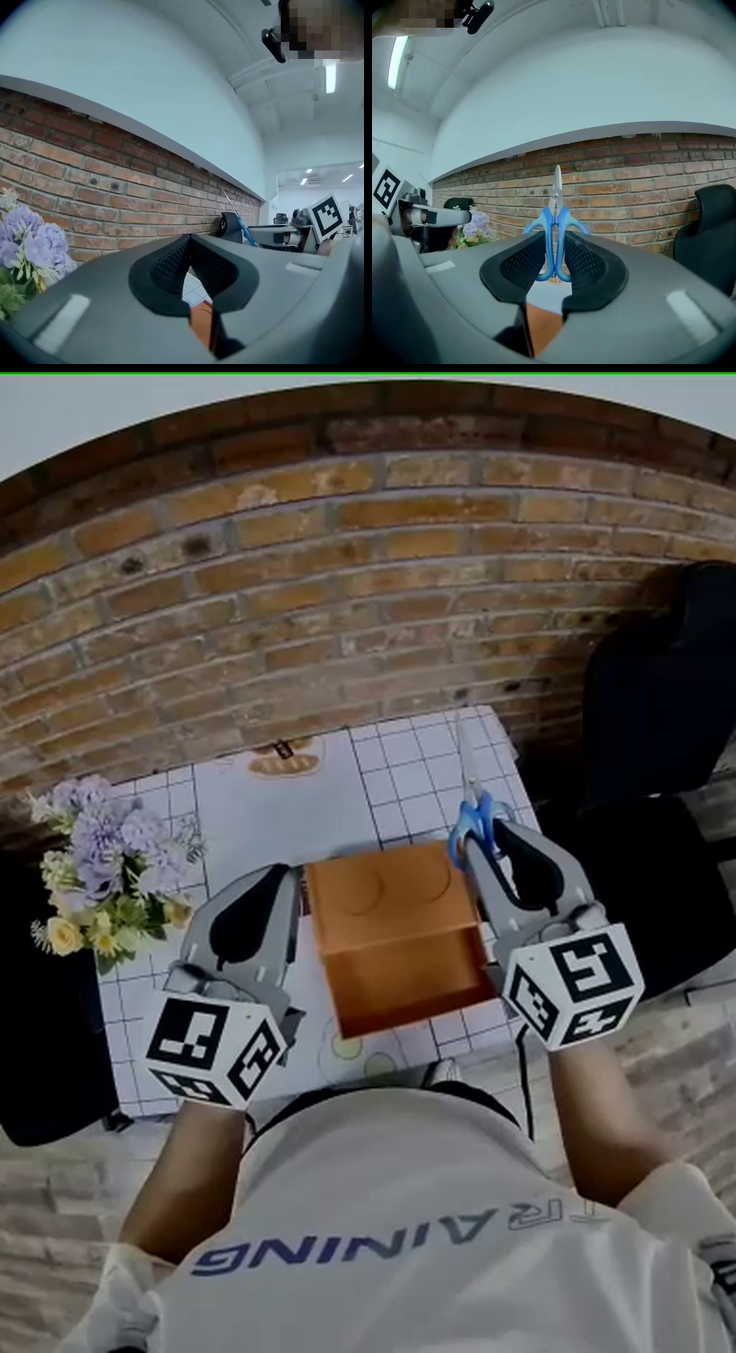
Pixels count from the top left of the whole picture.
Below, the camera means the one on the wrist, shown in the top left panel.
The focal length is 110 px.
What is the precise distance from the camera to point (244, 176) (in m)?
0.962

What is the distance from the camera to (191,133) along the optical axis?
0.500 metres

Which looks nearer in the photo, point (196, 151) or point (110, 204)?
point (110, 204)

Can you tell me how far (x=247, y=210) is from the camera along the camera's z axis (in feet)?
4.523

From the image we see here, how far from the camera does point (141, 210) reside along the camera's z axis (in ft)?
1.507

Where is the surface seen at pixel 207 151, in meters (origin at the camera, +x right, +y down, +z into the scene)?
(0.139, -0.173, 0.570)

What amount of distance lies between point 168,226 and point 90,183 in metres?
0.413

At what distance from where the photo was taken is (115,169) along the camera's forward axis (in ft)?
1.317

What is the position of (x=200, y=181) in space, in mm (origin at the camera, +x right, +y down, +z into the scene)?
(124, -7, 726)

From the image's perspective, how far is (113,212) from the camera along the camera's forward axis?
38.6 cm

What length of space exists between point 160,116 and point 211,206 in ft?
2.239

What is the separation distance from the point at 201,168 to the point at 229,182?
0.448 metres

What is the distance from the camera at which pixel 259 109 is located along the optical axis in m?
1.635

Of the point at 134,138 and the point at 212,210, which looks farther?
the point at 212,210

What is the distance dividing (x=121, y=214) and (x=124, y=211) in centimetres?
1.5

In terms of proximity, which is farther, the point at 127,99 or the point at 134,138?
the point at 134,138

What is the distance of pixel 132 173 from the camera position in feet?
1.466
